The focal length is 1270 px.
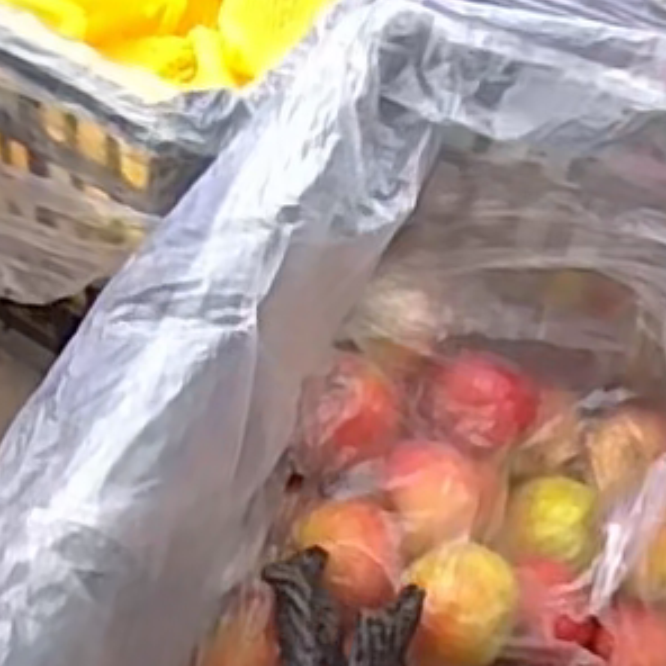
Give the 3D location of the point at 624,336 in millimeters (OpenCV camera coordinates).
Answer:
(158, 1, 713)

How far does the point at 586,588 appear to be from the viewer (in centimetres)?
65.1

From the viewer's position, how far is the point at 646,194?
2.039 ft

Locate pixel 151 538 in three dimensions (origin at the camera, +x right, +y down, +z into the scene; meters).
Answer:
(-0.067, 0.075, 0.464)

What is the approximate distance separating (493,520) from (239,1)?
1.166 feet

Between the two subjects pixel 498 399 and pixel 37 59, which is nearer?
pixel 37 59

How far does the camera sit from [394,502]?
649 mm

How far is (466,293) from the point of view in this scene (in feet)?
2.352

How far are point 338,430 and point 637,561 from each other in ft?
0.526

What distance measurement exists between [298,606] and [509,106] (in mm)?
244

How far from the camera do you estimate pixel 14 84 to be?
0.587 meters

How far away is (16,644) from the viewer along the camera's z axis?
1.353ft

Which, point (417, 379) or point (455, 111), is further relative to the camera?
point (417, 379)

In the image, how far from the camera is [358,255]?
568 mm

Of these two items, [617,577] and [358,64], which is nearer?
[358,64]

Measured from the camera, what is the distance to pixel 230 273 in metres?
0.496

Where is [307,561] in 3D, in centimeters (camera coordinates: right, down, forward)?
(-1.3, 10.5, 59.2)

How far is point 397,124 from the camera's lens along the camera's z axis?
1.954 ft

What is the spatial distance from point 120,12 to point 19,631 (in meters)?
0.463

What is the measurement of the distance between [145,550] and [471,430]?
26.9cm
